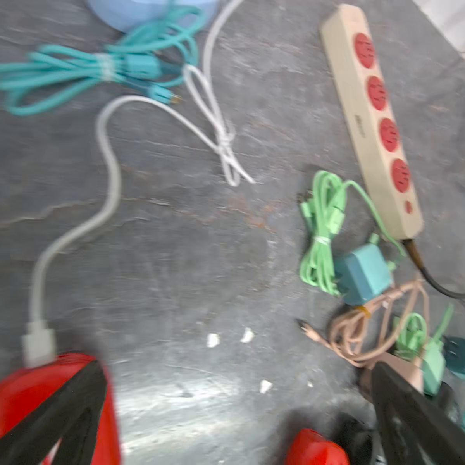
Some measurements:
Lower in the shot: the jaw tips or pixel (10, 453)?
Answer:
In the shot, pixel (10, 453) appears lower than the jaw tips.
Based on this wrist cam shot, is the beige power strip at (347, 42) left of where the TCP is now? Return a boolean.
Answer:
False
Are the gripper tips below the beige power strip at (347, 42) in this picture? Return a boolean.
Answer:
True.
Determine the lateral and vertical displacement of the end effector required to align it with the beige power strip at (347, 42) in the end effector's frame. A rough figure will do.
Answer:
The sideways and vertical offset from the gripper's axis to the beige power strip at (347, 42) is 4 in right and 5 in up.
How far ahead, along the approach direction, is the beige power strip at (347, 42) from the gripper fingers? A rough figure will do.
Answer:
Projected onto the approach axis, the distance from the fingertips to the beige power strip at (347, 42) comes to 10 in.
